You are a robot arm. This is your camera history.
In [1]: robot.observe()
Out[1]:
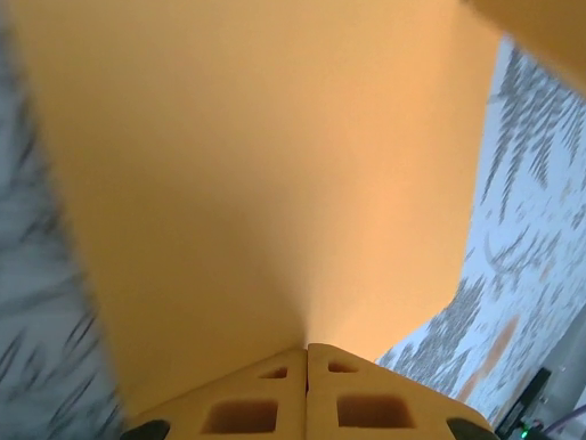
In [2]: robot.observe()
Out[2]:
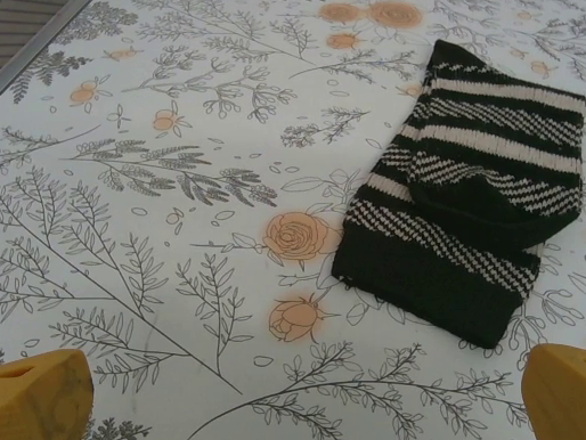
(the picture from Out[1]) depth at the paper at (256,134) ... 61 mm
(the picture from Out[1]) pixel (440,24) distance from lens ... 81 mm
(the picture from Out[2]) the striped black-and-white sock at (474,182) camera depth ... 202 mm
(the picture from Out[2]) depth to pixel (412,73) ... 279 mm
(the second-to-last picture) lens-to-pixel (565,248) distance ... 280 mm
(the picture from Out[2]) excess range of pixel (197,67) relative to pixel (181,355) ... 112 mm
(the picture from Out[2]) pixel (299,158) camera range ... 232 mm
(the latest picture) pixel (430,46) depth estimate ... 299 mm
